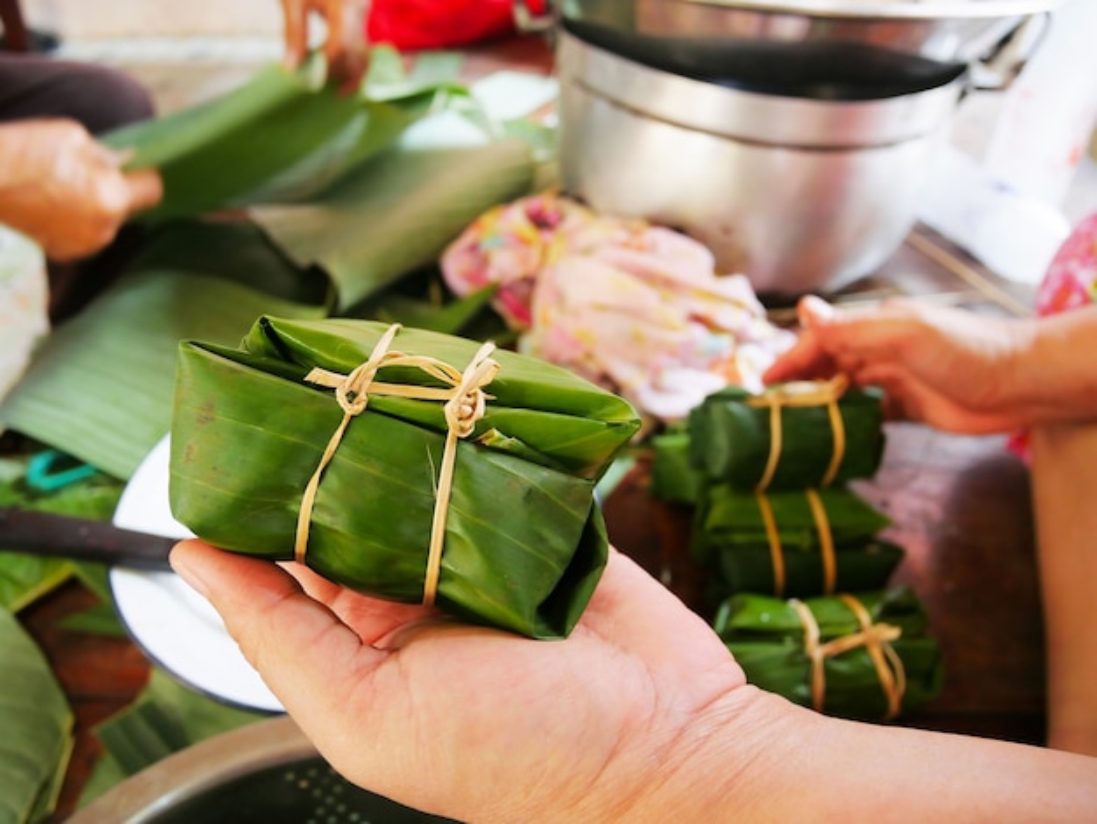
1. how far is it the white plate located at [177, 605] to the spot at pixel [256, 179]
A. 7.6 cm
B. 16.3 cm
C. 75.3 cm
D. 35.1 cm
D. 35.1 cm
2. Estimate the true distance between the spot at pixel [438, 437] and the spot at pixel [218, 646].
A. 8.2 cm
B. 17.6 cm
B. 17.6 cm
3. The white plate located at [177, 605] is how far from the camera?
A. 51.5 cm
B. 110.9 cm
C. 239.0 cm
A. 51.5 cm
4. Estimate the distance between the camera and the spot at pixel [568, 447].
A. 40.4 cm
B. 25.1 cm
A. 40.4 cm
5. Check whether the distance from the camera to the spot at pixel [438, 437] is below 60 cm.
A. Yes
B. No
A. Yes
